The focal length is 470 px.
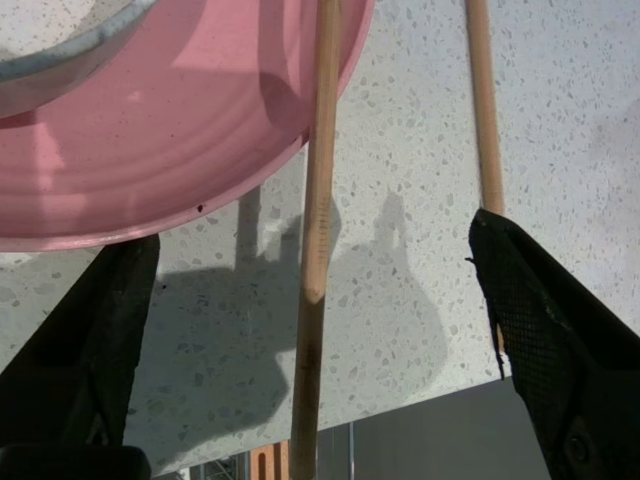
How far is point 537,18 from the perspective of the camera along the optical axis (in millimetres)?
251

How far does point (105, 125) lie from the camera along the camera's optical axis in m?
0.12

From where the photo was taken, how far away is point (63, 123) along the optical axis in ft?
0.39

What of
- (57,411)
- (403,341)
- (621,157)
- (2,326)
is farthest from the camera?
(621,157)

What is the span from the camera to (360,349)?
0.588ft

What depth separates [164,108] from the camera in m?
0.13

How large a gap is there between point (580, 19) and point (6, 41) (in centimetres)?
28.3

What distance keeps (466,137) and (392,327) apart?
0.306 ft

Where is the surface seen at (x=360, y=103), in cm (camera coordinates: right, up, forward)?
(1.5, 5.4, 18.5)

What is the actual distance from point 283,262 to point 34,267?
79 millimetres

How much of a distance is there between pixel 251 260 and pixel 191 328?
1.20 inches

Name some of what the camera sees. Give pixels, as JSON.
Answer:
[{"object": "pink plate", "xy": [98, 167]}]

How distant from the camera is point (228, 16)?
14.3cm

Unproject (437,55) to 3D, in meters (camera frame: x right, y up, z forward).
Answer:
(0.050, 0.080, 0.210)

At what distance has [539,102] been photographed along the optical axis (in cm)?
24.8

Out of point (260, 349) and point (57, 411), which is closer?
point (57, 411)

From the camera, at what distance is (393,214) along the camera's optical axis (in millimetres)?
191

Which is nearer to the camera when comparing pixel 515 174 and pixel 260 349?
pixel 260 349
